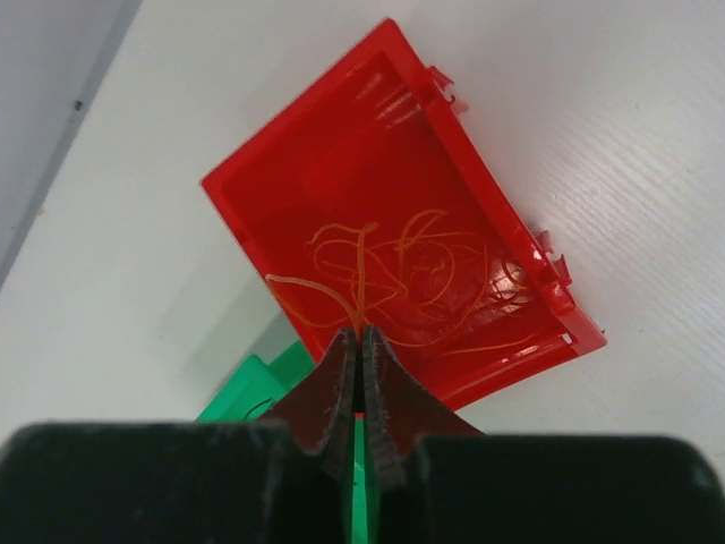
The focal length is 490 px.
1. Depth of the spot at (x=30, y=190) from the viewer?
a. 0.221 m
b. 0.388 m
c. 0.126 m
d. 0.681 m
b.
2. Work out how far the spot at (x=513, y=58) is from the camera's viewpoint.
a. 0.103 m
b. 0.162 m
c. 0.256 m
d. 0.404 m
c.
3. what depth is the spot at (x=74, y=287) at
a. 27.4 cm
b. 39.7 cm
b.
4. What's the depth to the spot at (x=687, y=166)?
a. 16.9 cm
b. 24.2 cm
b.
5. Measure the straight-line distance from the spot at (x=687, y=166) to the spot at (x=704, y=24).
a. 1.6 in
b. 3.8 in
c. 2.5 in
c.
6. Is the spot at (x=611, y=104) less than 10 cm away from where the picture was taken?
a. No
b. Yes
a.
